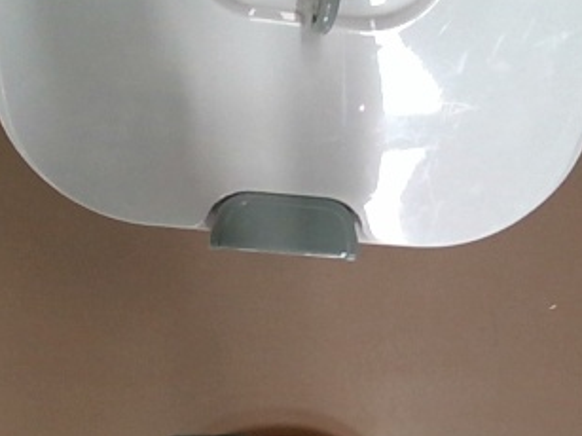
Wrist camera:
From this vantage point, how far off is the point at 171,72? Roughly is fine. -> 0.27 meters.
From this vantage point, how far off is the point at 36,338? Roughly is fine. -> 0.57 meters.
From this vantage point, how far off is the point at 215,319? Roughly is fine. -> 0.56 meters.
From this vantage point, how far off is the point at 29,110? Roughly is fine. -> 0.28 meters.
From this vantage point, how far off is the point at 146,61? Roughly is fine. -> 0.27 meters.
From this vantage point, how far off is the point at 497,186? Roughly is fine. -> 0.30 meters.
